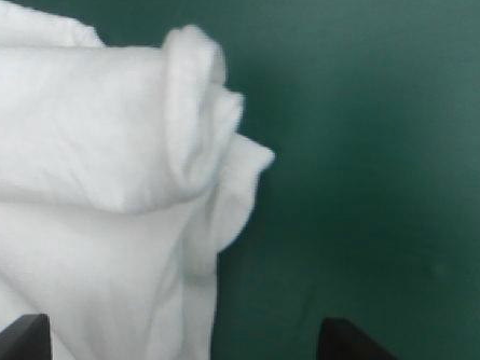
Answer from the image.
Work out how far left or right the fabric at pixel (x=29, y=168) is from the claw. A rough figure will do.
4 centimeters to the left
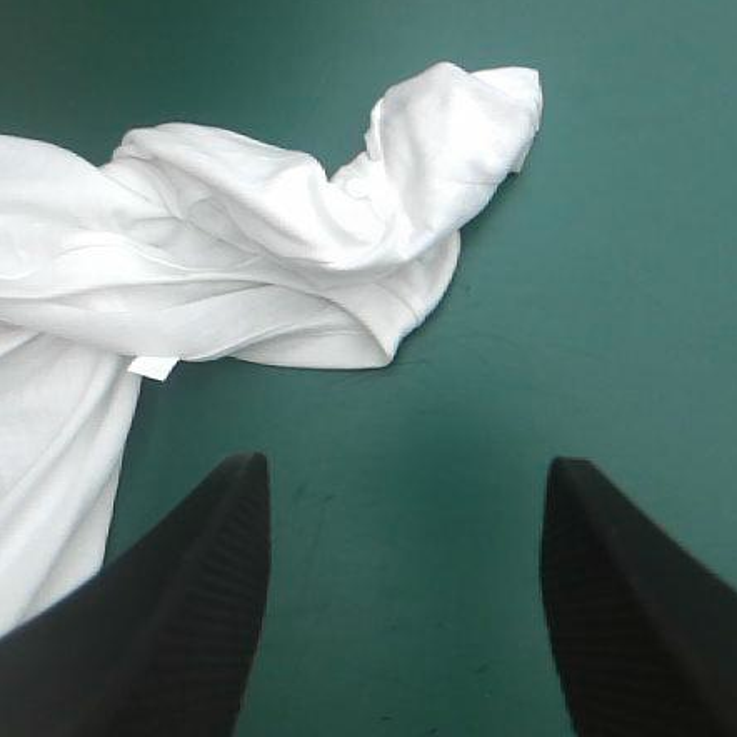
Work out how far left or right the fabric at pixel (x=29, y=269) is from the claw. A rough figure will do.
16 centimeters to the left
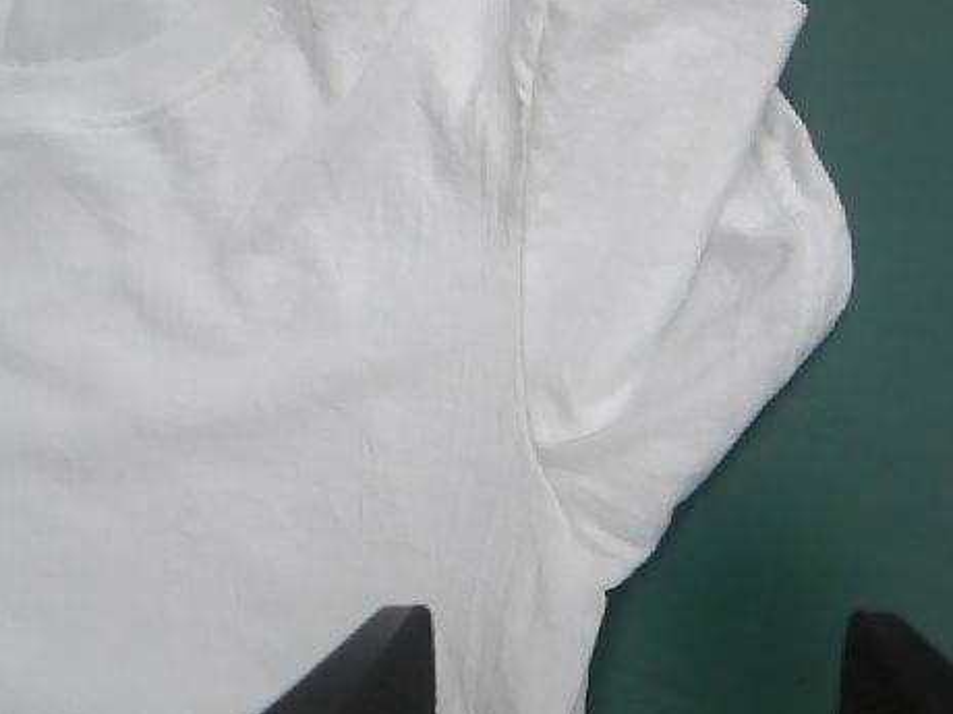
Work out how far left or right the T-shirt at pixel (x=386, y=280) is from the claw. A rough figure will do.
8 centimeters to the left
